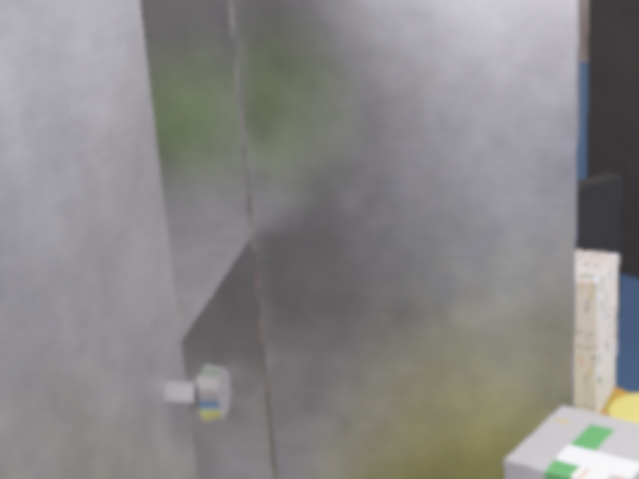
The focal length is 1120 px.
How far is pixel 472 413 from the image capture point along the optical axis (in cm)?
79.6

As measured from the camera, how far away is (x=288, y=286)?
0.81 meters

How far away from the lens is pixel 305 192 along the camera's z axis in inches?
30.81

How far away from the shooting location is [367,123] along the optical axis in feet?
2.47

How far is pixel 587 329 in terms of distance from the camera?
100.9cm

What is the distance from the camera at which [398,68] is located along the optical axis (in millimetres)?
733

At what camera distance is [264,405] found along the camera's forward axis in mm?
843

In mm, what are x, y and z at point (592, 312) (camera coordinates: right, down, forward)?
(248, 66, 1002)

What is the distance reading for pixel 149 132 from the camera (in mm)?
541

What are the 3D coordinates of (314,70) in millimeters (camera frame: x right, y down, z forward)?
(-2, -111, 752)

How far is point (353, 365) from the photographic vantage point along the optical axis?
81.4cm
